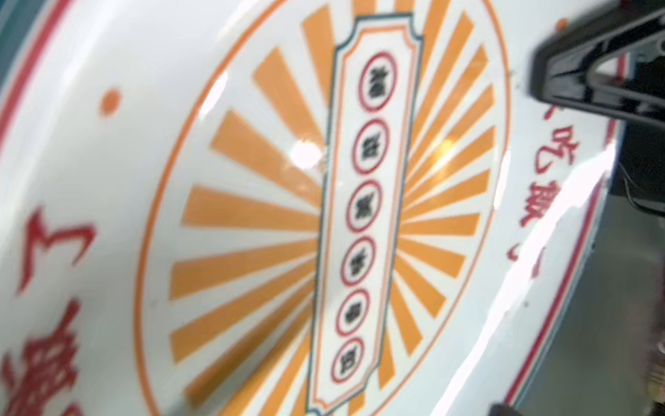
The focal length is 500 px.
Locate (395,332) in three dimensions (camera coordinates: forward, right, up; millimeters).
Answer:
(164, 17, -34)

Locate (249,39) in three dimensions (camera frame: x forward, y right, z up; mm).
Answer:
(83, -14, 27)

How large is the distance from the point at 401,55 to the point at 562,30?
0.068m

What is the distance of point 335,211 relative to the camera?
0.124 metres

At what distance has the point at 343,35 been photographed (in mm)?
101

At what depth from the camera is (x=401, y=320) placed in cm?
16.4

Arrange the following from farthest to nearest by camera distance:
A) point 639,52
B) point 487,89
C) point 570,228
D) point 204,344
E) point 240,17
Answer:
point 570,228 > point 639,52 > point 487,89 > point 204,344 > point 240,17

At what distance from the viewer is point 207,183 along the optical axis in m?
0.090

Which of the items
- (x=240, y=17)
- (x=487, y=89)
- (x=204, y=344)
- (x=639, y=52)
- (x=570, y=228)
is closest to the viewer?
(x=240, y=17)

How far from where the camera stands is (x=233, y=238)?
0.101 m

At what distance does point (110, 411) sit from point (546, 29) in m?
0.145

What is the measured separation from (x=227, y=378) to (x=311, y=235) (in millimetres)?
36

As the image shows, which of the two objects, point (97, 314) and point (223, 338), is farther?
point (223, 338)

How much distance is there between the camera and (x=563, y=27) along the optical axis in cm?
15.8

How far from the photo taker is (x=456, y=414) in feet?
0.678

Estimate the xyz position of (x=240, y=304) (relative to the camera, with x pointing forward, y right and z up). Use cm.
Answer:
(11.1, -2.1, -1.9)

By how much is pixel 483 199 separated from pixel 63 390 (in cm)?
13.3

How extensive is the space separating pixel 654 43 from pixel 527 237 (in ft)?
0.229

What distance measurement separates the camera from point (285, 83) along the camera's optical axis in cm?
9.5

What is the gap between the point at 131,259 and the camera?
0.269ft

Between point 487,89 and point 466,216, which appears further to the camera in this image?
point 466,216

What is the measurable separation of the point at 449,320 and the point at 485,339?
2.7cm

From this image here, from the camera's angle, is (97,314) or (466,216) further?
(466,216)
